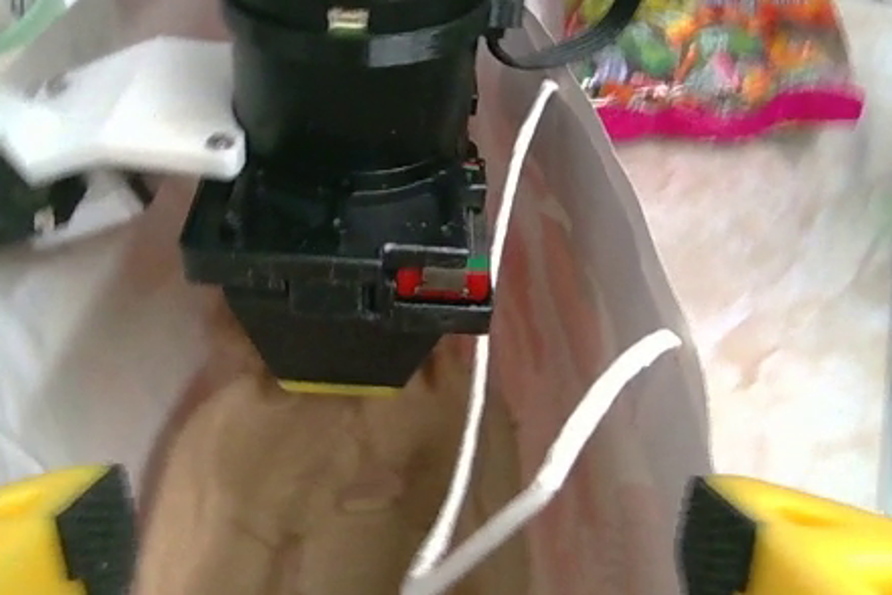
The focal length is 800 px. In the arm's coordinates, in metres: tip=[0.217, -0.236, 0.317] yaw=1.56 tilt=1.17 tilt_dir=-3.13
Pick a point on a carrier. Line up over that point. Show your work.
Carrier: pixel (296, 541)
Where the gripper would land: below the picture
Offset right in the picture ≈ -0.041 m
Offset up in the picture ≈ 0.048 m
Picture right, in the arm's axes = (cos(yaw), sin(yaw)) = (cos(1.56), sin(1.56)) = (0.011, 1.000)
Picture up, in the arm's axes = (-sin(yaw), cos(yaw)) = (-1.000, 0.011)
Move = offset right × picture right + offset up × picture up = -0.041 × (0.011, 1.000) + 0.048 × (-1.000, 0.011) = (-0.048, -0.040) m
New position = tip + move = (0.217, -0.236) + (-0.048, -0.040) = (0.169, -0.276) m
Length of the move = √((-0.048)² + (-0.040)²) = 0.062 m
Lined up to begin with (within 0.02 m)? 0.062 ≥ 0.02, so no
